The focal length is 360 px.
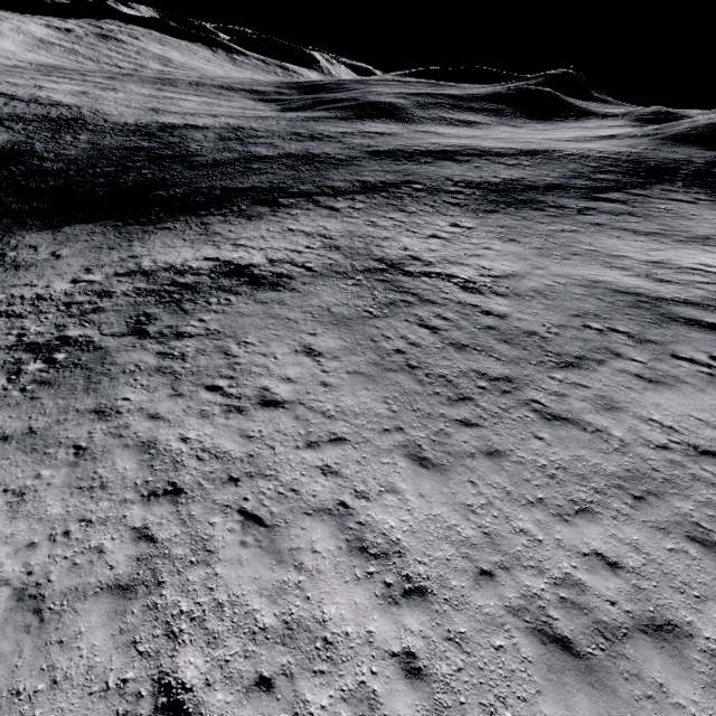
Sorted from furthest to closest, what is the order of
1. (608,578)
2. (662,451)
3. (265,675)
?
(662,451)
(608,578)
(265,675)

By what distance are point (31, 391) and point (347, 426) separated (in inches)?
455

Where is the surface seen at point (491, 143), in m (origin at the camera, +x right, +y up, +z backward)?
(19.07, 30.56, -51.06)

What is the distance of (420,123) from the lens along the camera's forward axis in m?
75.8

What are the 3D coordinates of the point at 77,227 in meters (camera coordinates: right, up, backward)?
(-25.96, 12.07, -33.16)

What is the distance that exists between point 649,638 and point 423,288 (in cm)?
1455

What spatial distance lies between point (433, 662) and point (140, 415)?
10058 mm

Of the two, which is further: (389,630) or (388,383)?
(388,383)

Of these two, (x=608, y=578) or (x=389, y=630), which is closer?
(x=389, y=630)

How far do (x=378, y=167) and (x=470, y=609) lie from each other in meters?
45.3

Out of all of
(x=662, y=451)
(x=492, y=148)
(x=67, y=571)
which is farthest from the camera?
(x=492, y=148)

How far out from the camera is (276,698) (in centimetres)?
533

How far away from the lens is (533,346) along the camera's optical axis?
43.5 feet

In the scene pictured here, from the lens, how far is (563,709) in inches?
203

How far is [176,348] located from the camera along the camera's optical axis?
14.5 meters

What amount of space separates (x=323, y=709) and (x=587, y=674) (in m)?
4.03

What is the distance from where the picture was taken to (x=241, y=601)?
647cm

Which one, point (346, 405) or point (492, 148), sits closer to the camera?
point (346, 405)

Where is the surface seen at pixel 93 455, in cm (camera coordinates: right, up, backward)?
(-719, -266, -973)

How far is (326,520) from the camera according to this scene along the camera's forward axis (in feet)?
25.4

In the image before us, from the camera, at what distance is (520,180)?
35219 millimetres

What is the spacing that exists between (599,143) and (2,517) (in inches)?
2602

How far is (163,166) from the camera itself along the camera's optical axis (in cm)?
4491
